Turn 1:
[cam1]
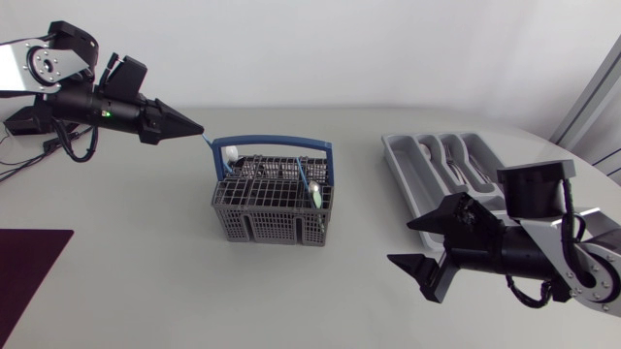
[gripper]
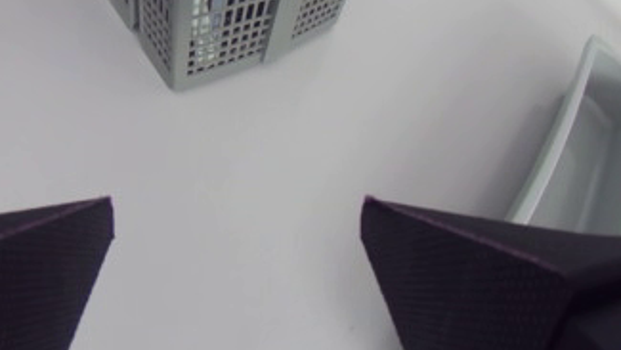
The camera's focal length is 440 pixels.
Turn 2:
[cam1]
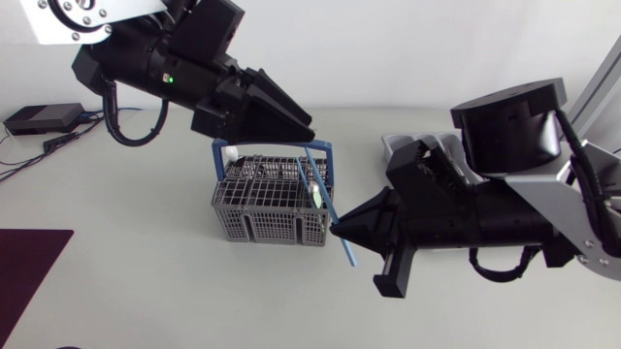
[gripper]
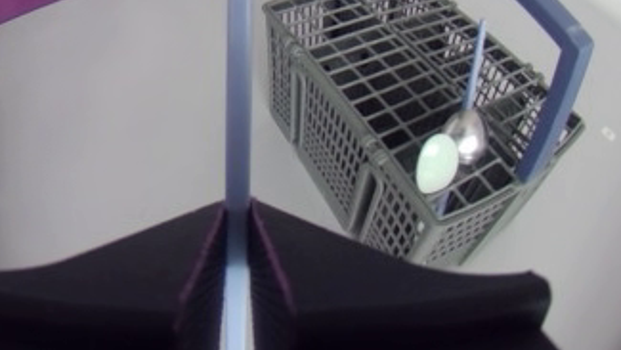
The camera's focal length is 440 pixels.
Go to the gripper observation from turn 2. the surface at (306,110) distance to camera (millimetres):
323
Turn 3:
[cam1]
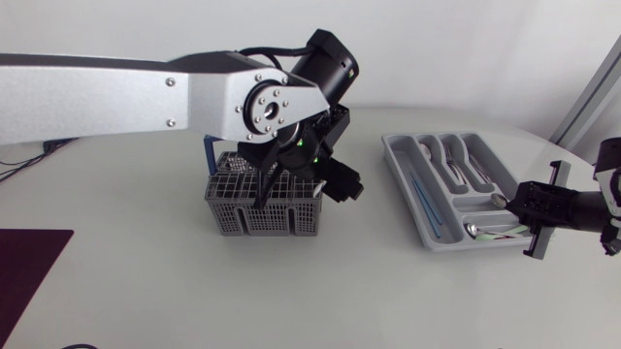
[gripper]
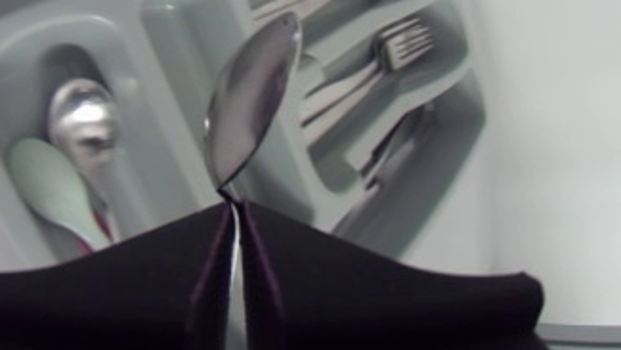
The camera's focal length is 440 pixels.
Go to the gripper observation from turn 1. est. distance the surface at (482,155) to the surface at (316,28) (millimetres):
152
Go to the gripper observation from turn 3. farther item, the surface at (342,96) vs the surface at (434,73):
surface at (434,73)
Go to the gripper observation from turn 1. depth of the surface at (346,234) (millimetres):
243
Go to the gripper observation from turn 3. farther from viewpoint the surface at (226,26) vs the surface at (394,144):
surface at (394,144)
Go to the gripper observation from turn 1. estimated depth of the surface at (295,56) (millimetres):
297
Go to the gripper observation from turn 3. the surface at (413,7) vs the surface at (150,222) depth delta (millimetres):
112
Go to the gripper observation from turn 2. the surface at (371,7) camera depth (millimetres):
317
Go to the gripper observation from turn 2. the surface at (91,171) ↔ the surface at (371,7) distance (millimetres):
282
